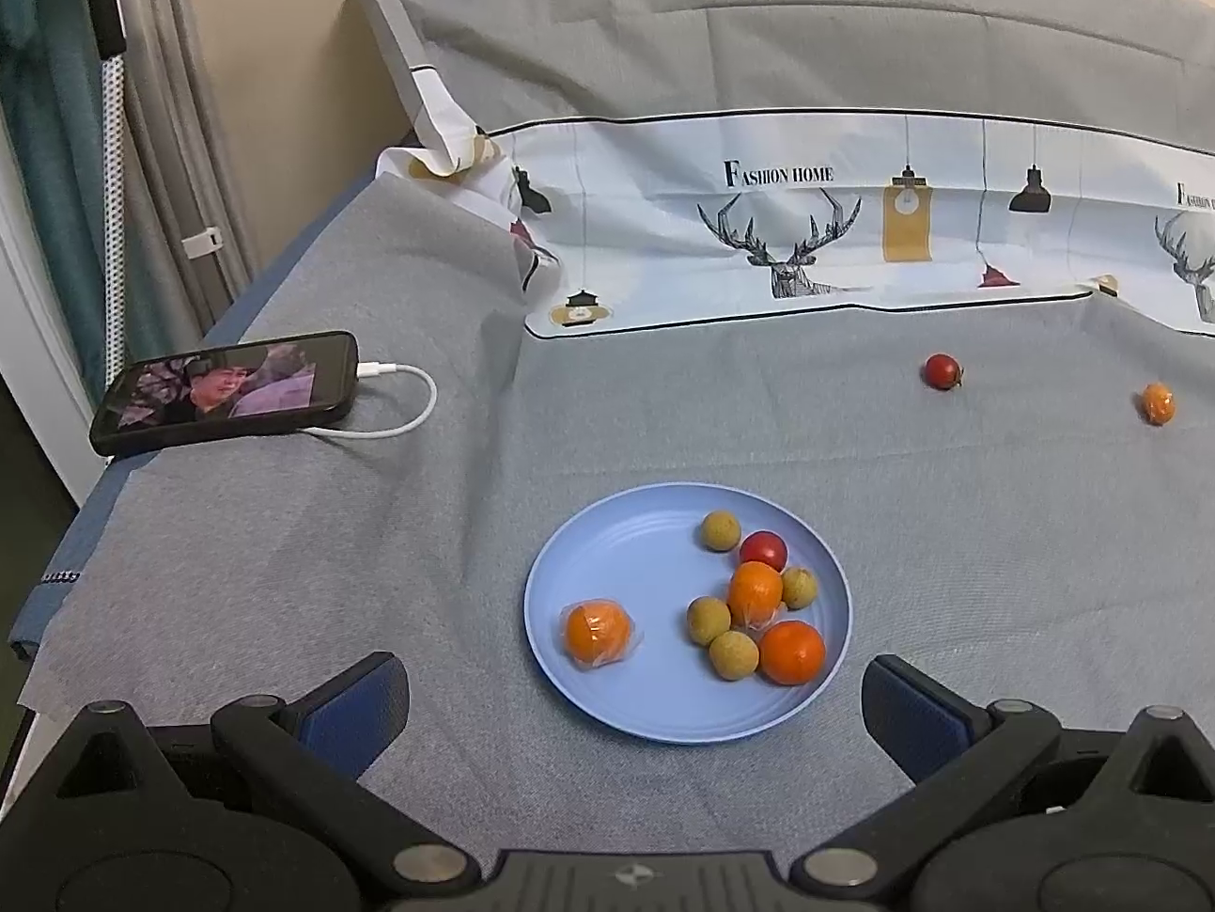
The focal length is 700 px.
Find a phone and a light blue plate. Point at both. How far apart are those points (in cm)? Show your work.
Phone: at (271, 386), depth ≈ 33.5 cm
Light blue plate: at (630, 547), depth ≈ 45.8 cm
Difference across the image ≈ 21.3 cm
Depth difference = 45.8 − 33.5 = 12.3 cm
Distance = √(difference across the image² + depth difference²) = √(21.3² + 12.3²) = 24.6 cm
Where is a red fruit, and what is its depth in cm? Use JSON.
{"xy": [761, 547], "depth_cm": 43.4}
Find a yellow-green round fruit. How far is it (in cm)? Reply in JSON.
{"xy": [735, 653], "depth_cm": 38.0}
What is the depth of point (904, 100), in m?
0.64
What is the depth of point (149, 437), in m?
0.30
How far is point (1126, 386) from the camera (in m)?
0.58
